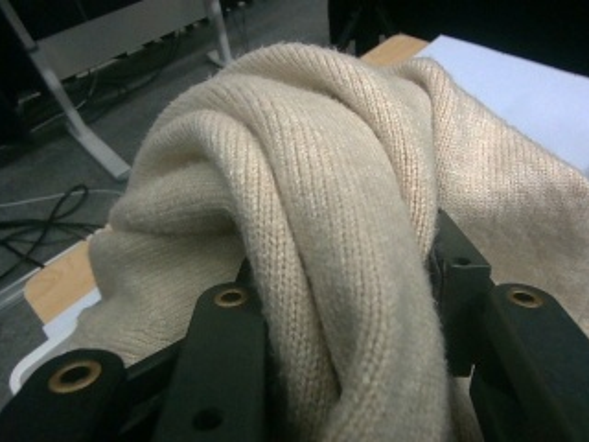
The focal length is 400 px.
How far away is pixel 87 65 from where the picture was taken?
159.0 cm

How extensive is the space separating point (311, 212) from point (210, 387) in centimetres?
3.3

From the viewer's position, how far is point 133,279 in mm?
113

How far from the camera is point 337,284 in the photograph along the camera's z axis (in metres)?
0.07

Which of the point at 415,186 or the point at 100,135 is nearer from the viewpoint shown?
the point at 415,186

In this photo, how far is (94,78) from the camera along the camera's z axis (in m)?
1.92

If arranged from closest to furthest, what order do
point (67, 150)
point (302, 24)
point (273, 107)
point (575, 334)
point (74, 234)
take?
point (575, 334)
point (273, 107)
point (74, 234)
point (67, 150)
point (302, 24)

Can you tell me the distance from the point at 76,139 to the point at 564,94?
1.69 metres

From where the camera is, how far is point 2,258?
1321mm

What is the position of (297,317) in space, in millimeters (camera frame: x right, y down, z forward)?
(1, 17, 71)

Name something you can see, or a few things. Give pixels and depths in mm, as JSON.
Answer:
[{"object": "sweater", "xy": [341, 212], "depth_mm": 70}]

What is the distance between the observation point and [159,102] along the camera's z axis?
1821 mm

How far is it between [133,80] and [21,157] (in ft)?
2.01

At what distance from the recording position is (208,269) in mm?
106

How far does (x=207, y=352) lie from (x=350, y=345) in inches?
0.91

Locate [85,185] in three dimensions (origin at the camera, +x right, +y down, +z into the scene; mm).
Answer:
(-768, -132, 1513)

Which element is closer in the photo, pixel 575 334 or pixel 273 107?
pixel 575 334

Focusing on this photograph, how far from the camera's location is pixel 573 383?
0.05 meters
